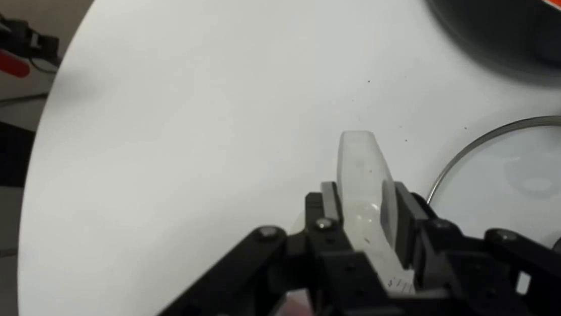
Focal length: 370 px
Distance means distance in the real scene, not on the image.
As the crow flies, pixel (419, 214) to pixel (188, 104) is 25 centimetres.
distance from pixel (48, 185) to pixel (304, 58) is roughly 25 centimetres
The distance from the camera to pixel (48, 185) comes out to 33 centimetres.
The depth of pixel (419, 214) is 14 centimetres.
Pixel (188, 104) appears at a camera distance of 34 centimetres.
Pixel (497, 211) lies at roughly 32 centimetres from the camera.
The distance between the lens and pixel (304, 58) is 34 centimetres.
